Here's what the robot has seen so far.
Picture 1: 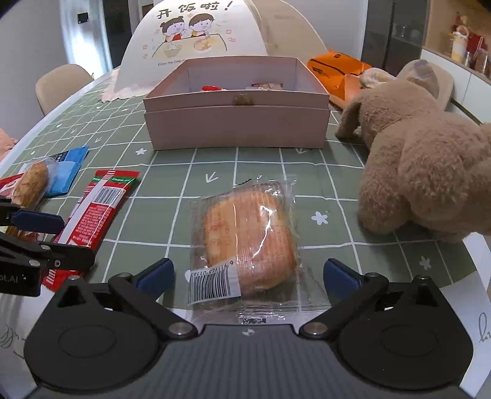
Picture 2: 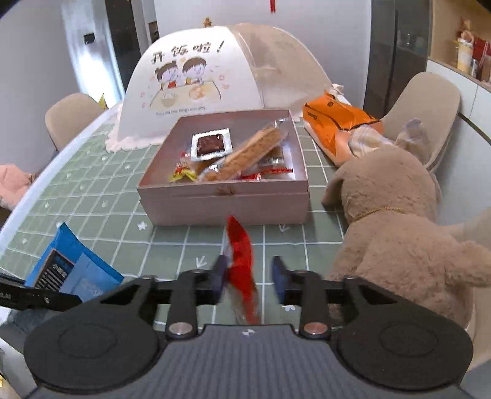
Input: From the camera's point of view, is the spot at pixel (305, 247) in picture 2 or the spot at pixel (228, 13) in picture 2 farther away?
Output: the spot at pixel (228, 13) in picture 2
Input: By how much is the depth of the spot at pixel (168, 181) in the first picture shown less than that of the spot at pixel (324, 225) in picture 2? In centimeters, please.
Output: 5.7cm
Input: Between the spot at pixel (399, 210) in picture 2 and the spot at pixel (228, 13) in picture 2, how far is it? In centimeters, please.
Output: 201.9cm
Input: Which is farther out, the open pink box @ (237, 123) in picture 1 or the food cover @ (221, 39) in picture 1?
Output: the food cover
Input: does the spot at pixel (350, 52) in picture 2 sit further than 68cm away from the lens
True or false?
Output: true
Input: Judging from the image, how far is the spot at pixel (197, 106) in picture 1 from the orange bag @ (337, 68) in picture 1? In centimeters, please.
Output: 27.5cm
